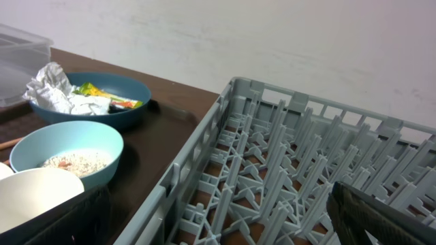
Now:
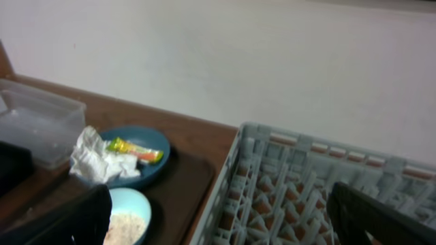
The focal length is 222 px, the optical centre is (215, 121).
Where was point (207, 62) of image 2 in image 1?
[198, 17]
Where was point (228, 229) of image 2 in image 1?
[216, 175]
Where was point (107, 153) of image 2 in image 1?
[74, 95]
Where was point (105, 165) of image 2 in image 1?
[70, 106]
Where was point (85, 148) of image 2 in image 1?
[47, 84]
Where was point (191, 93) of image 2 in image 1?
[178, 53]
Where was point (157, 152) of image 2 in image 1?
[135, 102]
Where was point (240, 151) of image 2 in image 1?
[229, 106]
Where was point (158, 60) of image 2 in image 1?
[144, 12]
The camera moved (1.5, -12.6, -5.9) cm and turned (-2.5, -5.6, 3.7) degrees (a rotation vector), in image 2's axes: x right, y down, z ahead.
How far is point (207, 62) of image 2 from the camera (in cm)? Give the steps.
Same point in image 1: (198, 17)
Lens distortion: small
Without the rotation = (198, 17) rotated by (2.5, 5.6, -3.7) degrees = (212, 6)
Parallax in y = 6 − 62 = -56 px
Pixels from centre = 6 − 121 = -115 px
Depth = (focal length × move down − pixels from centre × move ahead) / parallax = (222 × (-12.6) − (-115) × (-5.9)) / (-56) = (-2797.2 − 678.5) / (-56) = -3475.7 / (-56) = 62.1 cm
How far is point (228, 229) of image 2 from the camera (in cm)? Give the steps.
Same point in image 1: (216, 175)
Lens distortion: small
Without the rotation = (216, 175) rotated by (2.5, 5.6, -3.7) degrees = (241, 164)
Parallax in y = 164 − 229 = -65 px
Pixels from centre = 164 − 121 = 43 px
Depth = (focal length × move down − pixels from centre × move ahead) / parallax = (222 × (-12.6) − 43 × (-5.9)) / (-65) = (-2797.2 − (-253.7)) / (-65) = -2543.5 / (-65) = 39.1 cm
